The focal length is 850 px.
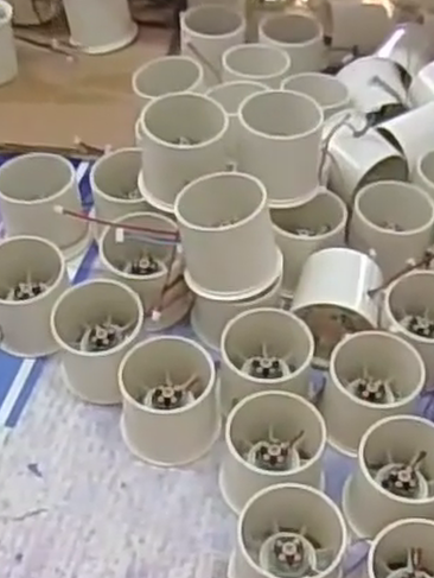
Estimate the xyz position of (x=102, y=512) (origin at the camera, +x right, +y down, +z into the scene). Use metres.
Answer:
(-0.061, 0.120, 0.451)

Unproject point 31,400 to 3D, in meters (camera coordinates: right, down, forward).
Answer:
(-0.108, 0.065, 0.497)

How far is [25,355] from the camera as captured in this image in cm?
51.7

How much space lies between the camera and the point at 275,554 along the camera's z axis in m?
0.40

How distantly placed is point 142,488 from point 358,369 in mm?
140

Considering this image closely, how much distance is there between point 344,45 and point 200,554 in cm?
44.9

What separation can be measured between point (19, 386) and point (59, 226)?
110 mm

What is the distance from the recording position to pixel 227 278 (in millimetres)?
484

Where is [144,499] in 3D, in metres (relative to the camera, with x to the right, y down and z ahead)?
(-0.040, 0.114, 0.456)

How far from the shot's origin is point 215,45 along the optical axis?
69.0 cm

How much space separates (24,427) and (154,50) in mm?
386

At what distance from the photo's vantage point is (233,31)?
69.7 centimetres

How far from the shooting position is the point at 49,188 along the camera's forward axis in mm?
554

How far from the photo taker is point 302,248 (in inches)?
20.39

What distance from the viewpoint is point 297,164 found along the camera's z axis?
21.00 inches

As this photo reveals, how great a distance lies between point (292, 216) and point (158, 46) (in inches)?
10.33

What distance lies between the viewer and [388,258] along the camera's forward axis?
1.771 ft
